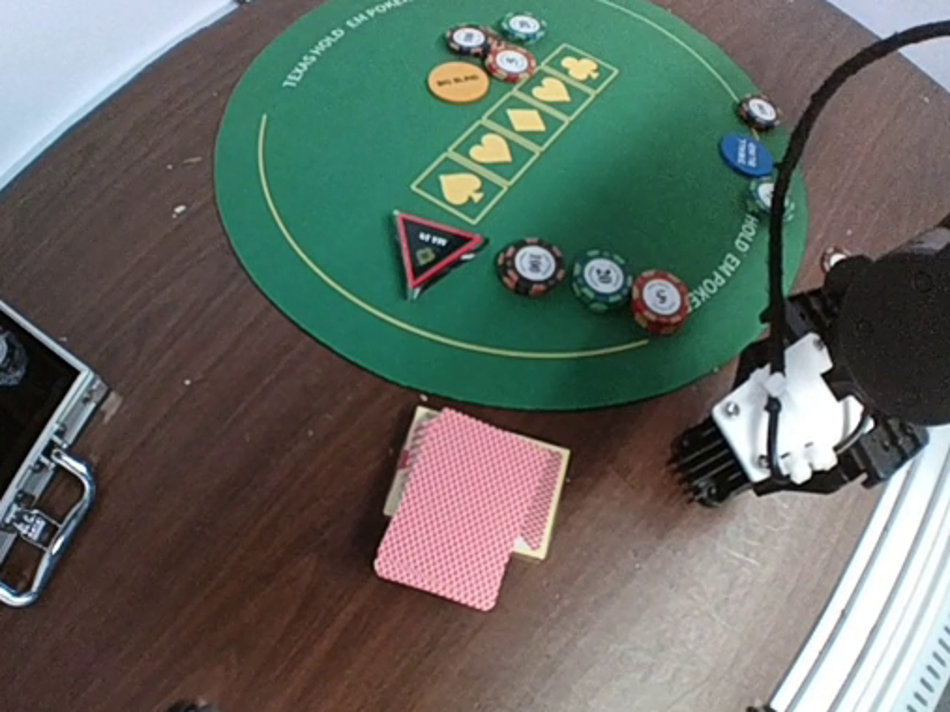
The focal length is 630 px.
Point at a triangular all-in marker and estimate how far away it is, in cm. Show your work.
Pixel: (433, 246)
Edges: (402, 255), (485, 239)
Apparent size = √((485 - 402)² + (255 - 239)²) = 85 px
Real size ≈ 5.6 cm
Depth = focal length × real size / apparent size = 630 × 5.6 / 85 = 41.5 cm
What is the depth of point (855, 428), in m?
0.255
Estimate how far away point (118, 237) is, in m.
0.408
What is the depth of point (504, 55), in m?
0.471
